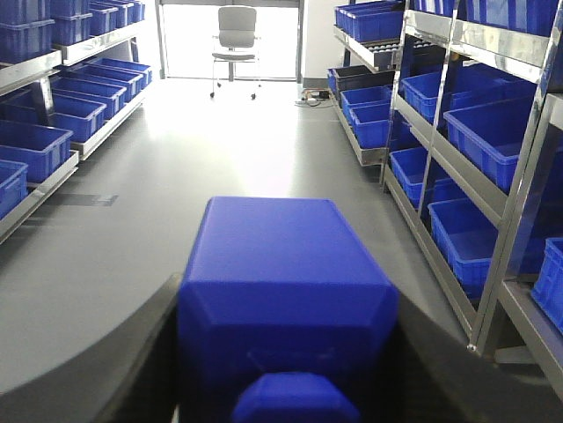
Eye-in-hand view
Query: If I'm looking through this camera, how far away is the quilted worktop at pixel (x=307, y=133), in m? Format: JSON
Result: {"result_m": null}
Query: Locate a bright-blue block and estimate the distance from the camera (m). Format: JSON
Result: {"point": [283, 273], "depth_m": 0.09}
